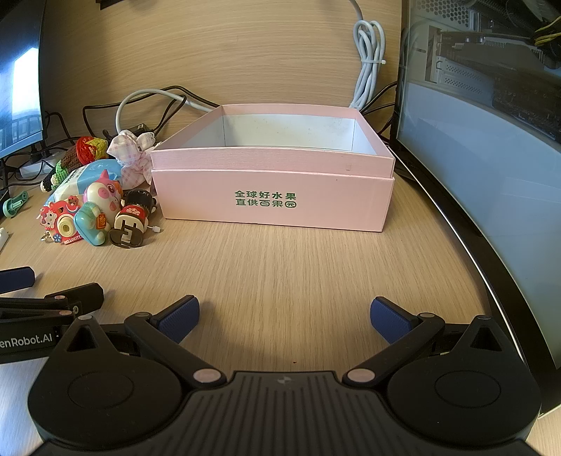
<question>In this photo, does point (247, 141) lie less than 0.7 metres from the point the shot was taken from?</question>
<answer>yes</answer>
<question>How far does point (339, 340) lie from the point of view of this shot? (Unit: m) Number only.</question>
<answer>0.135</answer>
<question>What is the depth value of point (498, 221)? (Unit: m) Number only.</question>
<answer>0.135</answer>
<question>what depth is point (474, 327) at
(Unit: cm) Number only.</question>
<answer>6.5</answer>
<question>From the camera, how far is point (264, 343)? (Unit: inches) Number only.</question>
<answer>5.3</answer>
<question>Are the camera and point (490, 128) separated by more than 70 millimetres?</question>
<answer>yes</answer>
